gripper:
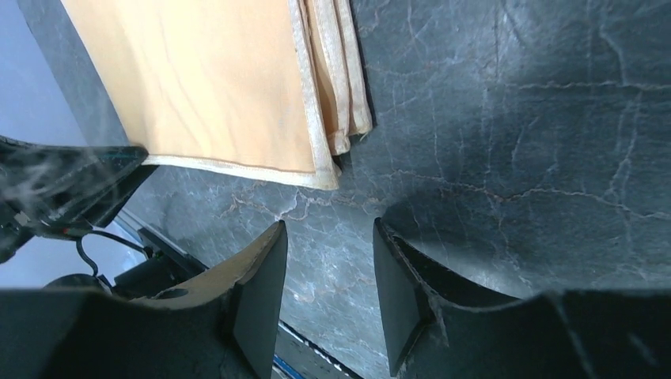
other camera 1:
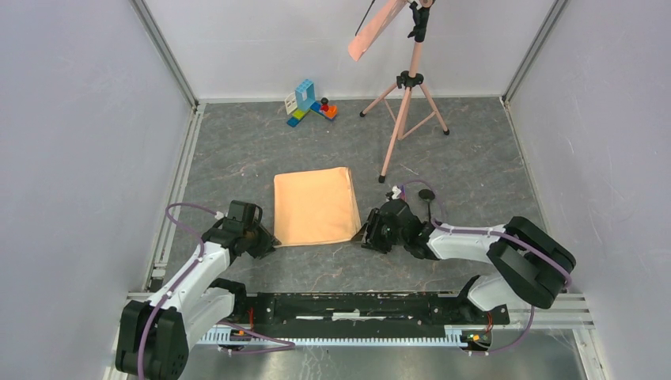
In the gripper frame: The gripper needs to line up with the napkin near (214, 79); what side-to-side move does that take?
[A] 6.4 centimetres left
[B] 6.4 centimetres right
A
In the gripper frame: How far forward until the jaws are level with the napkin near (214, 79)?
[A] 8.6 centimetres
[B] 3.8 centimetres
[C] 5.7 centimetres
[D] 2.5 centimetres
A
